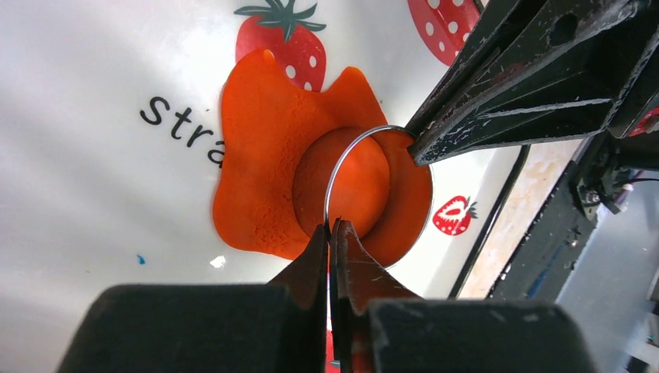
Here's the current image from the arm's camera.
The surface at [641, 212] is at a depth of 49.5cm.
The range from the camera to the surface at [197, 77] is 13.6cm.
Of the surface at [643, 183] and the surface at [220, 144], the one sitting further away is the surface at [643, 183].
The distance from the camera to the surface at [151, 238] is 13.7cm.
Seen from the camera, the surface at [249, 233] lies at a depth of 15.9cm.
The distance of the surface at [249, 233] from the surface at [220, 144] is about 4.4cm.
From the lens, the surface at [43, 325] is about 12.1cm away.
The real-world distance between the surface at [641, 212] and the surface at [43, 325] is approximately 67.6cm.
